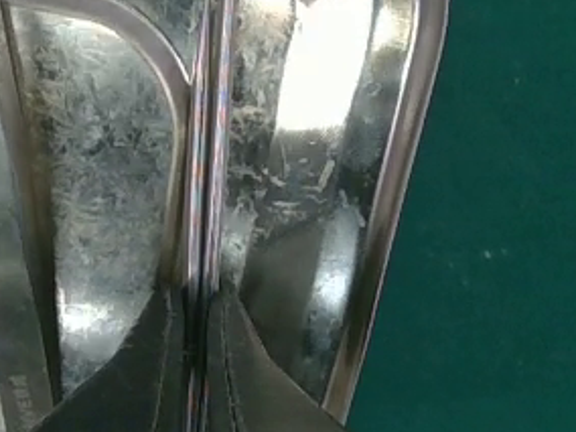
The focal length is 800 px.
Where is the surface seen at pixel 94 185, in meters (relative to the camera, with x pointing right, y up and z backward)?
(-0.036, 0.006, -0.143)

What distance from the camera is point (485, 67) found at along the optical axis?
5.87 inches

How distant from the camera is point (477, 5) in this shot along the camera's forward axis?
14.6 centimetres

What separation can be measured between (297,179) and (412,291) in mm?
33

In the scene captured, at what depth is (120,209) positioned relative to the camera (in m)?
0.14

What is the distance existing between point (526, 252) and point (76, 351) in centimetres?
9.0

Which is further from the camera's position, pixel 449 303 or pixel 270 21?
pixel 449 303

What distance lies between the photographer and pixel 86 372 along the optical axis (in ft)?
0.51

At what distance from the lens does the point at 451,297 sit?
0.527 feet

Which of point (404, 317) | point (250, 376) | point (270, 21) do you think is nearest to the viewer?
point (250, 376)

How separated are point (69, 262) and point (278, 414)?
0.07 metres

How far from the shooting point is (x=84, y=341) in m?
0.15

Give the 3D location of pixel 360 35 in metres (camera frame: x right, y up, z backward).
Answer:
(0.012, 0.031, -0.141)

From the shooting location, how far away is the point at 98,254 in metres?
0.15

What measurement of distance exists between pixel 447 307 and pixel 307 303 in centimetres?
2.9

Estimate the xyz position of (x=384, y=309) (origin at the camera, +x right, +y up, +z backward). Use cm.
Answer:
(1.8, -1.8, -15.9)

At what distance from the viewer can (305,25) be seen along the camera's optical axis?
140 millimetres

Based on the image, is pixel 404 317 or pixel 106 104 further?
pixel 404 317

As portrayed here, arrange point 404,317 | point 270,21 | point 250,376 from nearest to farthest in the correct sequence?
point 250,376
point 270,21
point 404,317

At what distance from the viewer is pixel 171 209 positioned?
0.15m

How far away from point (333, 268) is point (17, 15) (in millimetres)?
72

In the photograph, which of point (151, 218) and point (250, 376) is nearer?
point (250, 376)

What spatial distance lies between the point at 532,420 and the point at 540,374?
1.1 centimetres
